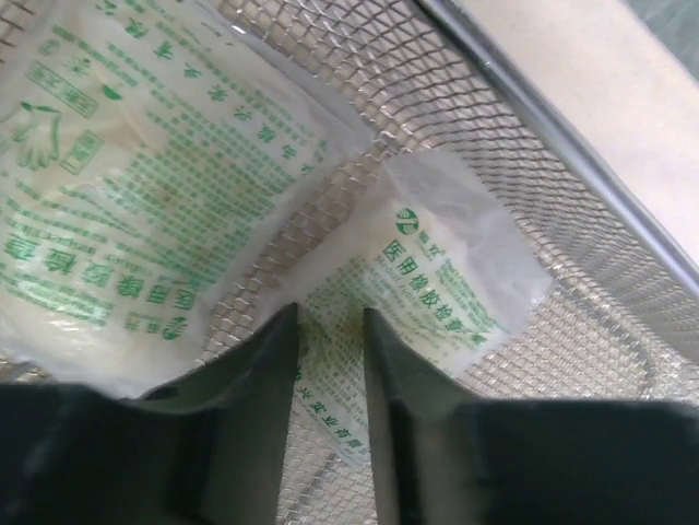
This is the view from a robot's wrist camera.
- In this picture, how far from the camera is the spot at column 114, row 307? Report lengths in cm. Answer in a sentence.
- From the lens, the spot at column 114, row 307 is about 12.1 cm away.
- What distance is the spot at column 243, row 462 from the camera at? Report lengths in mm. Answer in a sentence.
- The distance between the lens and the spot at column 243, row 462 is 86 mm.
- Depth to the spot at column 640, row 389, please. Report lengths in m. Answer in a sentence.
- The depth of the spot at column 640, row 389 is 0.242 m.
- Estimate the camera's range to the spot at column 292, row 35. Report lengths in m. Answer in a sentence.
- The spot at column 292, row 35 sits 0.133 m from the camera.
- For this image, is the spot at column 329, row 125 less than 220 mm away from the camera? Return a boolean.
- true
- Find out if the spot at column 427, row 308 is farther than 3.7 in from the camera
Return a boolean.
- true
